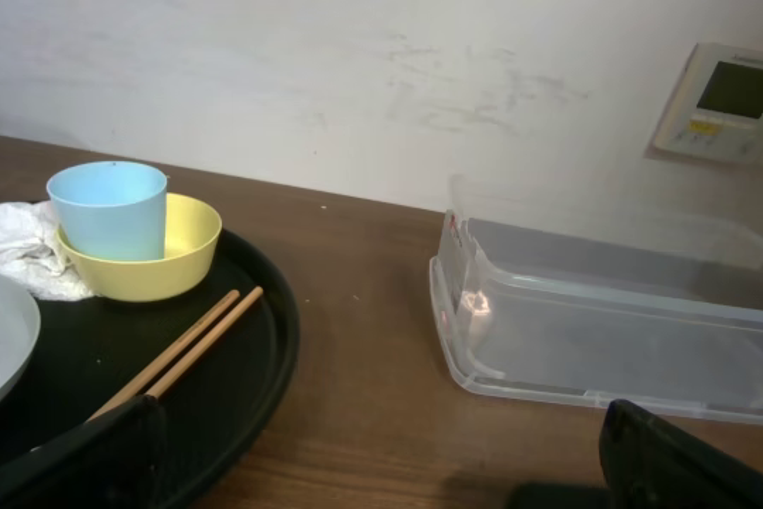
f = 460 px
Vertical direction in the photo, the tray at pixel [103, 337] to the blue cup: up.
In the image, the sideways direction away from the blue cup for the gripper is right.
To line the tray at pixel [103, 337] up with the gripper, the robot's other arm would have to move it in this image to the right.
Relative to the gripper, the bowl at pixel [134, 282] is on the left.
